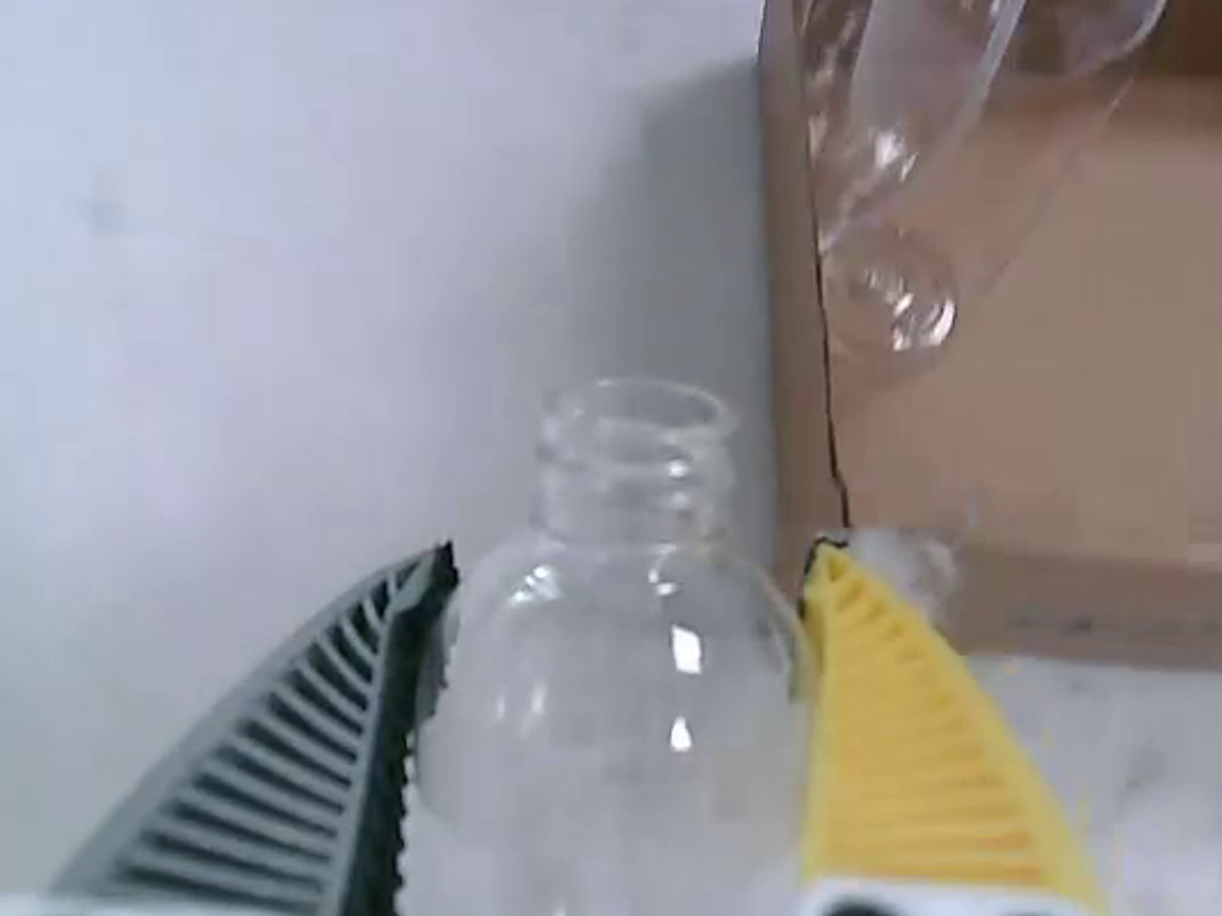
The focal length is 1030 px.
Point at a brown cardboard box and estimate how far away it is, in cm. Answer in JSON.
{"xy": [1106, 407], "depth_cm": 21.1}
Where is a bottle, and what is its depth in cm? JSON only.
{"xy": [615, 738], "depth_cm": 11.0}
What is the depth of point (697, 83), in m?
0.256
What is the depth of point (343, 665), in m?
0.105
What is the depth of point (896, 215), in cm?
23.5
